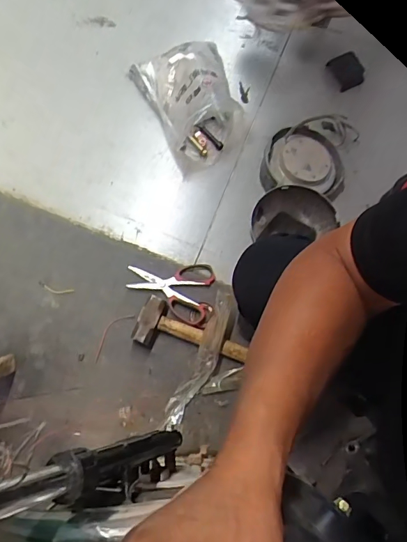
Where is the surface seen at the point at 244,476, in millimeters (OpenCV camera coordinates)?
(24, 122, 258)

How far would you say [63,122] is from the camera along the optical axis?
42.82 inches

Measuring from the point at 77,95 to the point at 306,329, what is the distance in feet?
3.242

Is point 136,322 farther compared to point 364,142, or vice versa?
point 364,142

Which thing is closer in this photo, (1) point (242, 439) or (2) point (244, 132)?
(1) point (242, 439)

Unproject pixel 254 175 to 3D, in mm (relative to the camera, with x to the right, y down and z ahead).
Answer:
(124, -232, 1054)

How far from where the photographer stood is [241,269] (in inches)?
22.10

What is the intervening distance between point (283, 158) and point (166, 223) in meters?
0.313

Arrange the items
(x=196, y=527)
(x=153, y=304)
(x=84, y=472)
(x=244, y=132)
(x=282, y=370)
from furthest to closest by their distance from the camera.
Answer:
(x=244, y=132) > (x=153, y=304) > (x=84, y=472) > (x=282, y=370) > (x=196, y=527)

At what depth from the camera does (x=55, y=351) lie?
0.949 metres

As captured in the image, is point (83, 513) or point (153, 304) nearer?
point (83, 513)

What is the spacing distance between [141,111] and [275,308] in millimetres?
861

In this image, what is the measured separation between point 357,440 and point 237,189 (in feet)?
1.997

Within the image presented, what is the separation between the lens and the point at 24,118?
1.106 metres

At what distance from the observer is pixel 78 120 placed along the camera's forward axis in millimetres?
1070

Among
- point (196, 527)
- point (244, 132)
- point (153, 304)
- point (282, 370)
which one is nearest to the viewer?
point (196, 527)

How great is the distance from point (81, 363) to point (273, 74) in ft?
2.736

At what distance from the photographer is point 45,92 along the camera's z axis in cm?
111.0

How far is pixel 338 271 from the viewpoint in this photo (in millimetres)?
383

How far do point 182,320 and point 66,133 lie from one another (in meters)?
0.547

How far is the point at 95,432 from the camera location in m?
0.904

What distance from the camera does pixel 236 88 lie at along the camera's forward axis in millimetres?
1113

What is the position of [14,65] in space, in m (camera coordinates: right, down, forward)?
(-0.487, -0.529, 1.120)
